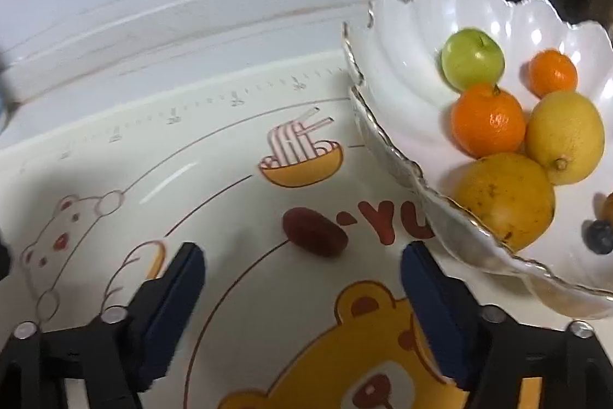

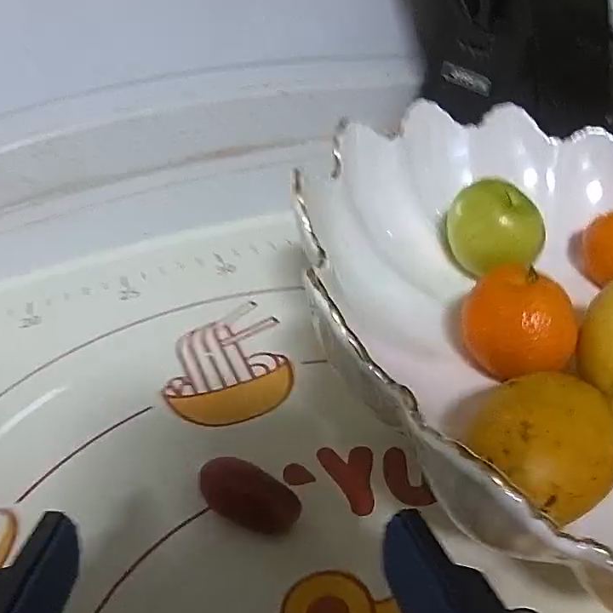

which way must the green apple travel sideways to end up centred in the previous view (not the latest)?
left
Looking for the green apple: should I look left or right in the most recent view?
right
